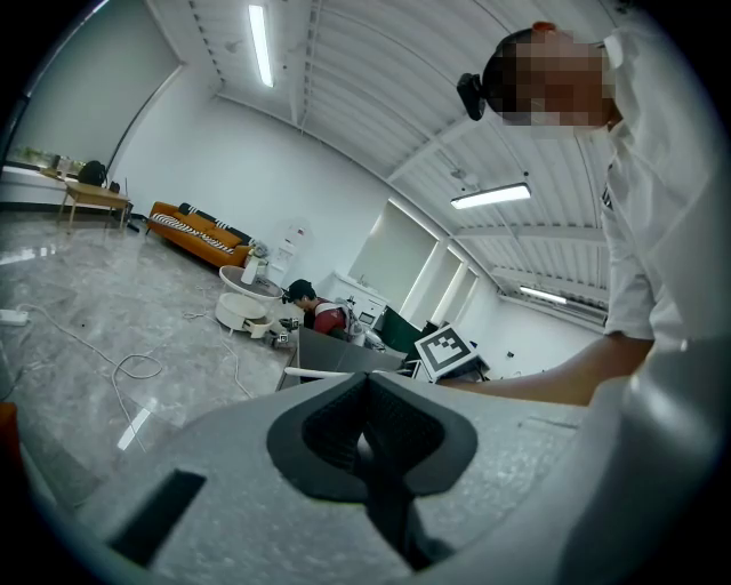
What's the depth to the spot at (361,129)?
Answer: around 211.4 cm
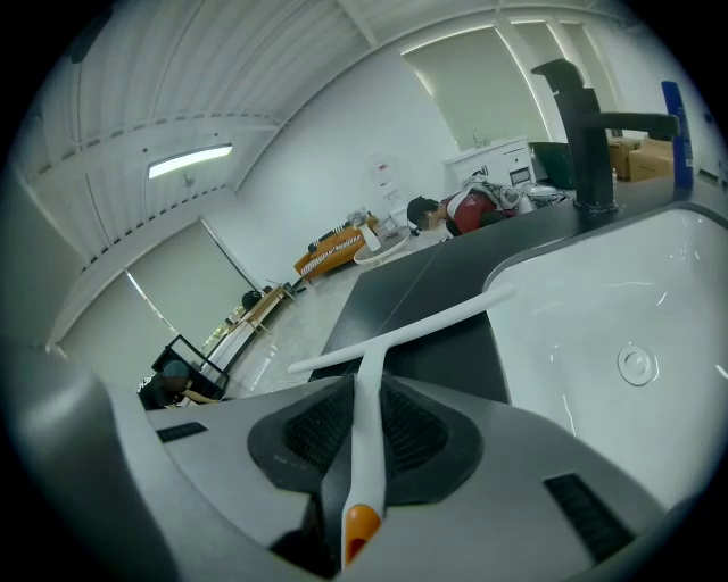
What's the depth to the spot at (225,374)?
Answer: around 214.8 cm
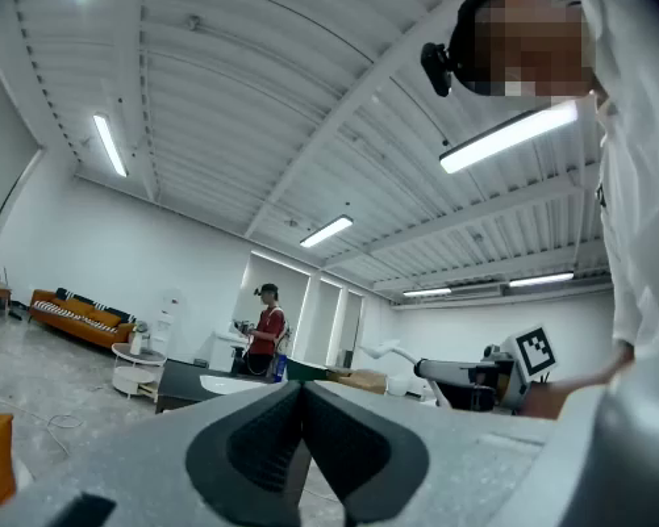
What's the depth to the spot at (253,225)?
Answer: around 336.8 cm
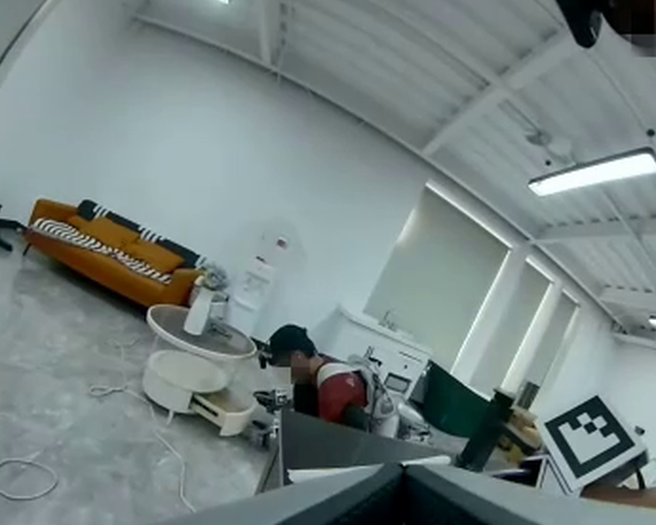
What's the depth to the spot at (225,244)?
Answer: around 318.5 cm
